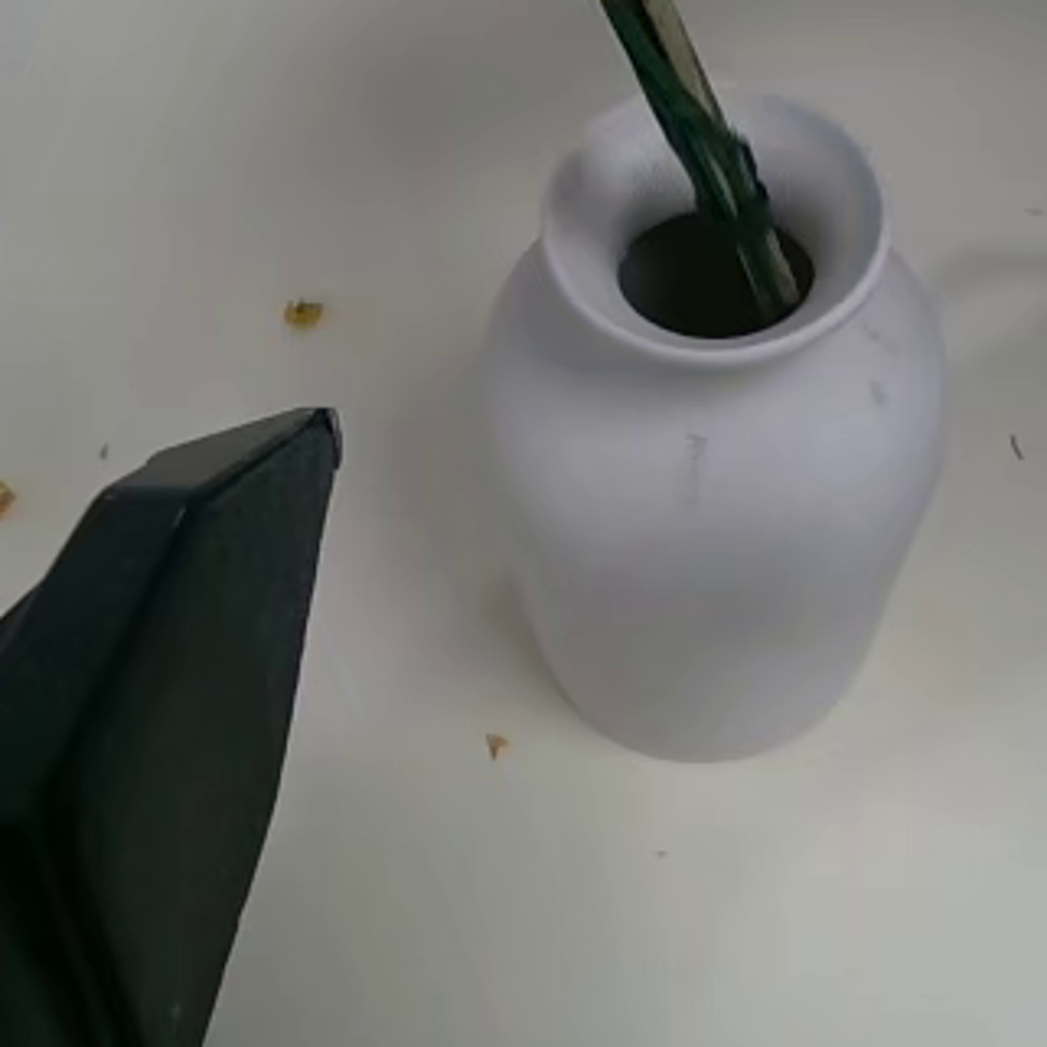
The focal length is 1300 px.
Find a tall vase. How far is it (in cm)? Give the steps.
Pixel: (715, 500)
Edge pixels: (487, 430), (944, 430)
Size in the image = 944 - 487 = 457 px
True size: about 6.6 cm
Distance = focal length * true size / size in the image = 1300 * 6.6 / 457 = 18.8 cm
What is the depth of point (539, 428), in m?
0.175
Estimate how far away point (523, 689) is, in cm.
26.7
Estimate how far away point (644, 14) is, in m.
0.132
